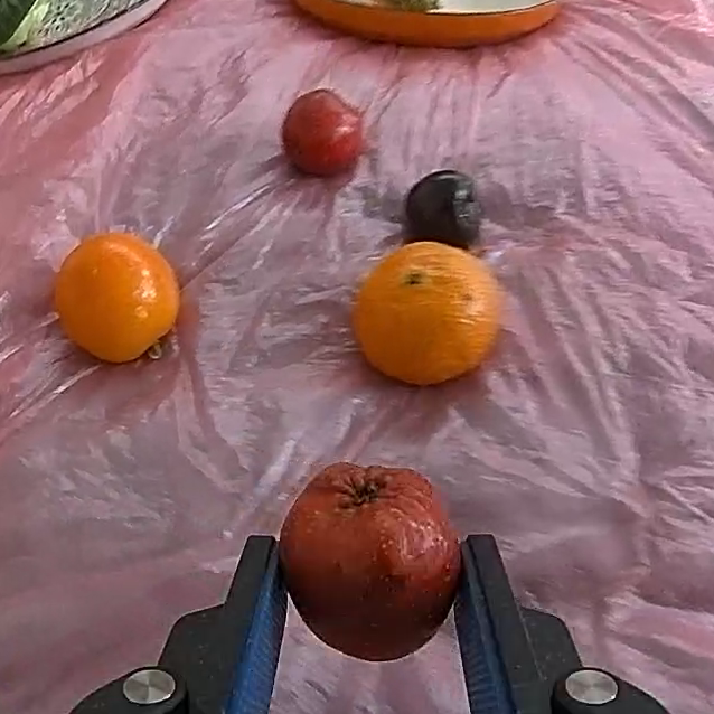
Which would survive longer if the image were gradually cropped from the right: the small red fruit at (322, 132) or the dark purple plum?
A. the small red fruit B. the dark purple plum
A. the small red fruit
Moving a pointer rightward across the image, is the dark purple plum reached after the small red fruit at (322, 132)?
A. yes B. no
A. yes
